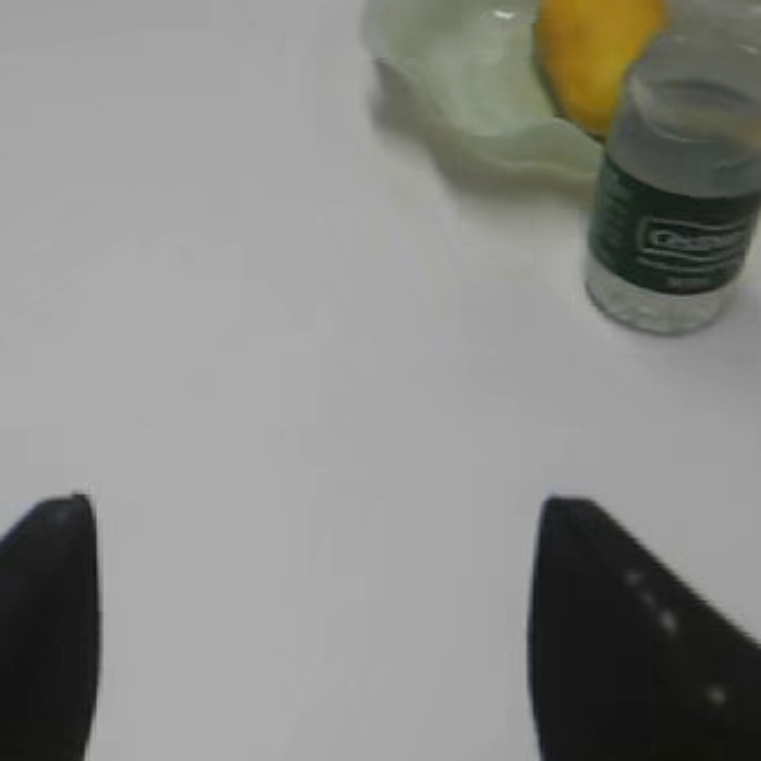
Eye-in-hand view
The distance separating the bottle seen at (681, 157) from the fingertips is 33.7 cm.
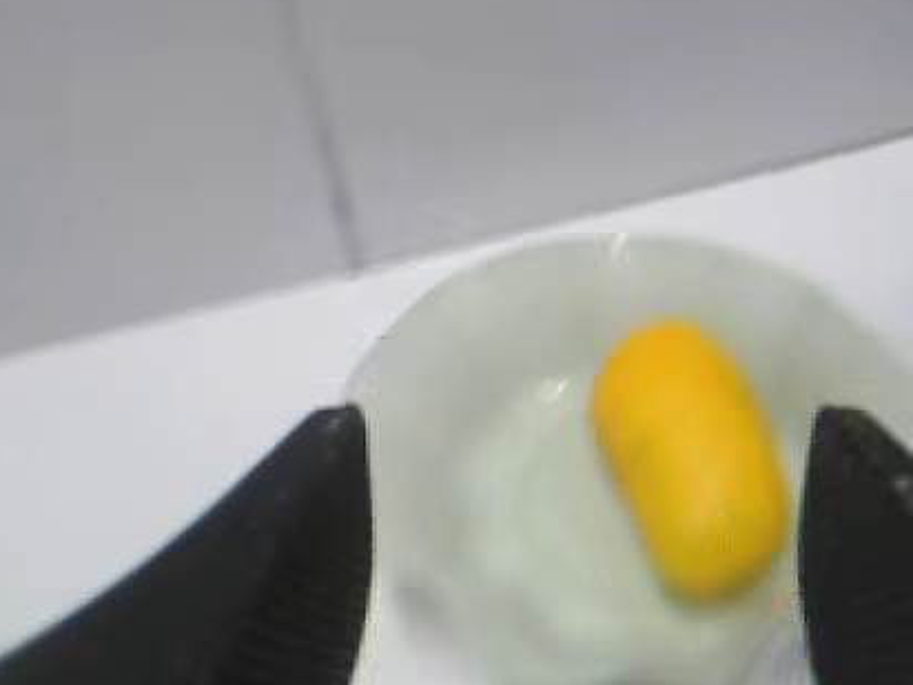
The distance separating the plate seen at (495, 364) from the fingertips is 34.3 cm.
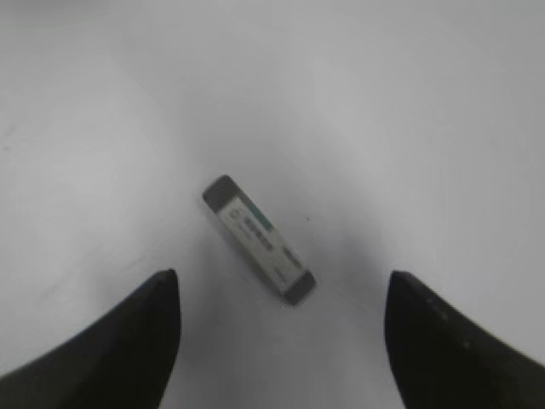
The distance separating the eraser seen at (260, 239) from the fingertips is 6.5 cm.
